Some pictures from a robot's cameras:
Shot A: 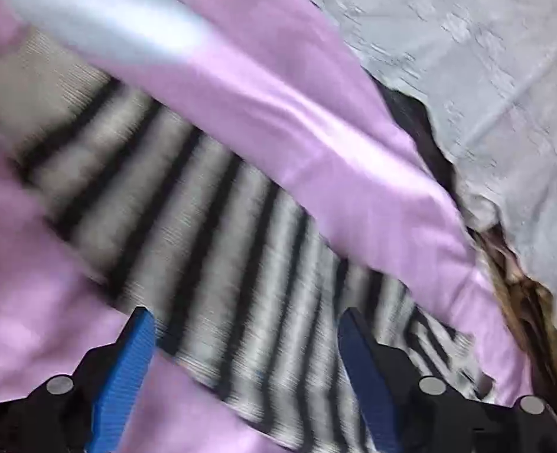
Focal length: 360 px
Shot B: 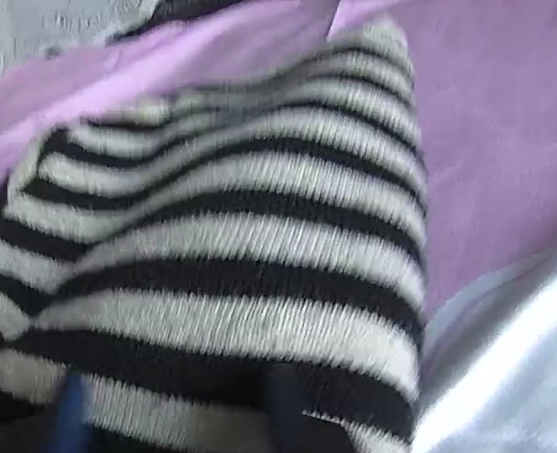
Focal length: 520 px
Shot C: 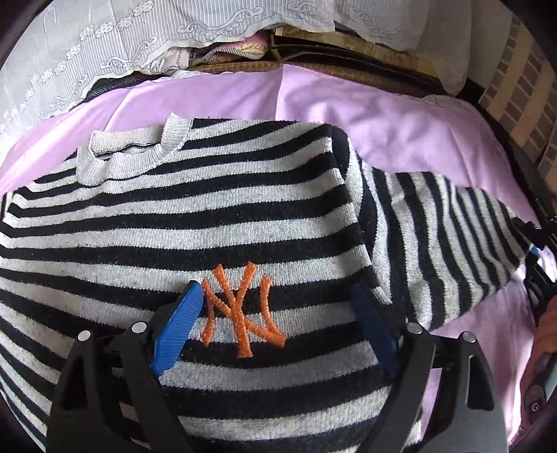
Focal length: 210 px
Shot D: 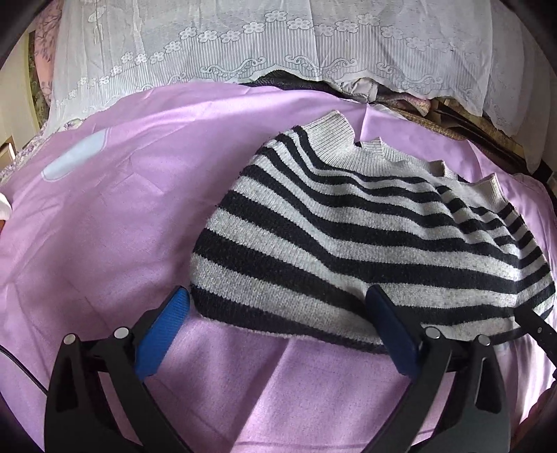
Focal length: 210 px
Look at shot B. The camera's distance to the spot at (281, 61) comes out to 36.5 centimeters.
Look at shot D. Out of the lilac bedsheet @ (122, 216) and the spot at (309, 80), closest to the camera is the lilac bedsheet @ (122, 216).
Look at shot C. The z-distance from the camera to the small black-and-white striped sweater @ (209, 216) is 13.3 centimeters.
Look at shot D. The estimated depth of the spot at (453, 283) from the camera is 10.7 centimeters.
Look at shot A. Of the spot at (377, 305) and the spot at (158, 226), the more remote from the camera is the spot at (377, 305).
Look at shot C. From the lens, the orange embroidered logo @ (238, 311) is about 10.6 centimeters away.
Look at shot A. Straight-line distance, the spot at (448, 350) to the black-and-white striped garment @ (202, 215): 31.0 centimeters.
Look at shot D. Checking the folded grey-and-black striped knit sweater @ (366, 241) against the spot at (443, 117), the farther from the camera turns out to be the spot at (443, 117).
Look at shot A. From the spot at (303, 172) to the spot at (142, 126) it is 12.6 centimeters.
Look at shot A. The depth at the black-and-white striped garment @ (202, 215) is 18.3 centimeters.
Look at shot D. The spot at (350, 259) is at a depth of 13.1 centimeters.
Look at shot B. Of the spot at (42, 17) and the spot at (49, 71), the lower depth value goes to the spot at (49, 71).
